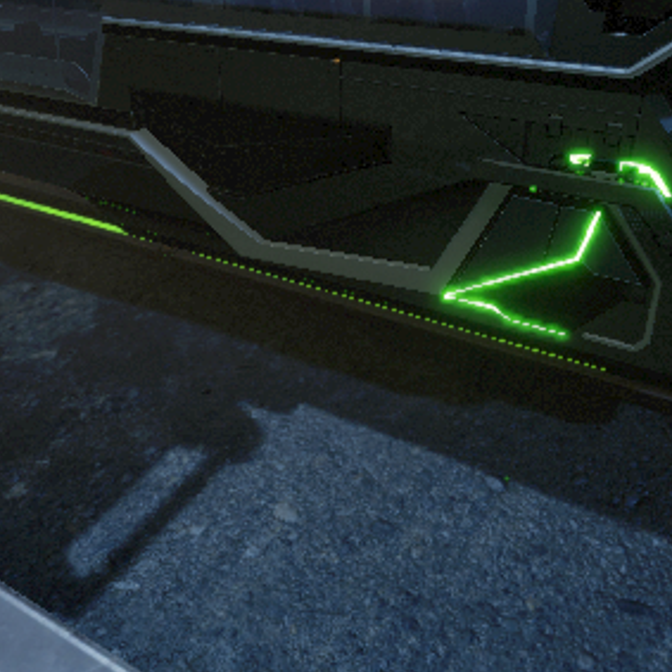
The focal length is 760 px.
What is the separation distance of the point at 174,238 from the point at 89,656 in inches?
257

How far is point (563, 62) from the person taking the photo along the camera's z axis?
6.64 meters

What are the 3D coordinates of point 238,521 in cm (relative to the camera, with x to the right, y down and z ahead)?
(-106, 196, 827)

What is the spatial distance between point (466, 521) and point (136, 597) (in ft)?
11.3

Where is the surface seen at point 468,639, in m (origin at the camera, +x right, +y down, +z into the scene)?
(1.19, 2.72, 7.07)

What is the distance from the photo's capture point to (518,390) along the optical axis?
9.81 m

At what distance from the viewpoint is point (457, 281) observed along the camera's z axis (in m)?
8.97

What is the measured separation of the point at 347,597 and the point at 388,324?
444 cm

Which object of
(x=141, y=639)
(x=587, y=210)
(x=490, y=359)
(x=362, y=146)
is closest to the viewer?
(x=141, y=639)

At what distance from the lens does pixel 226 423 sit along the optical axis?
9520 mm

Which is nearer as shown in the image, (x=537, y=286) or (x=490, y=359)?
(x=537, y=286)

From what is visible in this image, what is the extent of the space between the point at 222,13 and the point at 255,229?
8.94 ft

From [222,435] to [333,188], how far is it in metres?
3.28

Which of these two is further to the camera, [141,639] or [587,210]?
[587,210]

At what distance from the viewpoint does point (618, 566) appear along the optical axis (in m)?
7.64

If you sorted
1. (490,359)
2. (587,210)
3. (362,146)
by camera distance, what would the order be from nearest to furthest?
(587,210) → (362,146) → (490,359)

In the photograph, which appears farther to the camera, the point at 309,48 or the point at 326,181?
the point at 326,181

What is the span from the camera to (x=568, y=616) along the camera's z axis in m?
7.22

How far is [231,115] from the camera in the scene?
903 cm

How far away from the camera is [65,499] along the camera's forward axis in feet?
28.2

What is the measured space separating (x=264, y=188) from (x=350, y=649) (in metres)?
5.37

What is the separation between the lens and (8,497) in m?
8.67

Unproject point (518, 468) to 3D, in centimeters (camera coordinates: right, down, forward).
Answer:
(205, 147, 872)
